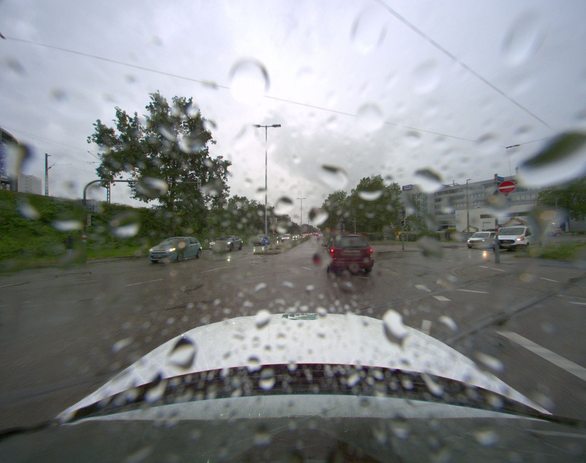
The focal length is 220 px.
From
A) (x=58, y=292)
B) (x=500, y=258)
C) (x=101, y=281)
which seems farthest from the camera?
(x=500, y=258)

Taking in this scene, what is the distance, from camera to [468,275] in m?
7.51

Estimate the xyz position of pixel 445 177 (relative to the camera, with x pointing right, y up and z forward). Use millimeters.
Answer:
(7875, 2775, 11634)

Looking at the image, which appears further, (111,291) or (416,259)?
(416,259)

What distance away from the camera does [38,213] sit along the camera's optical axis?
21.1 metres

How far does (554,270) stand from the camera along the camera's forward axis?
25.9ft

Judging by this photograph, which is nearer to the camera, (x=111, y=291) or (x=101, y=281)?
(x=111, y=291)

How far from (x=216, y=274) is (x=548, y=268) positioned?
1286 cm

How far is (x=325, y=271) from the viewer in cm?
766

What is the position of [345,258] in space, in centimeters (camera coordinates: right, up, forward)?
(163, -93, 733)

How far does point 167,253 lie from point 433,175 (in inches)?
611

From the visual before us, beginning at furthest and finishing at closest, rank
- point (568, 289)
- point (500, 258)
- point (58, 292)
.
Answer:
point (500, 258) → point (58, 292) → point (568, 289)

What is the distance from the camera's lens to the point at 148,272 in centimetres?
925

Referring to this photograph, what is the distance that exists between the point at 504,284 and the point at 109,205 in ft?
138

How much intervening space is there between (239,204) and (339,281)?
2509 inches

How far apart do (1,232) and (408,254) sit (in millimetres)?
30612

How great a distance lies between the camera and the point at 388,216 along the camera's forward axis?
50718 millimetres

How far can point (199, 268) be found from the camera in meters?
10.1

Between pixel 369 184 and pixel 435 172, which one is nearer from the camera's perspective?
pixel 435 172

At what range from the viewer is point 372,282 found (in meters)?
6.97

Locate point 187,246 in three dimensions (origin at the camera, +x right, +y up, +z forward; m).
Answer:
(-6.99, -1.01, 14.01)

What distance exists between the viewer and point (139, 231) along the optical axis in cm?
3041

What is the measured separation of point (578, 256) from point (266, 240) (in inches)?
745
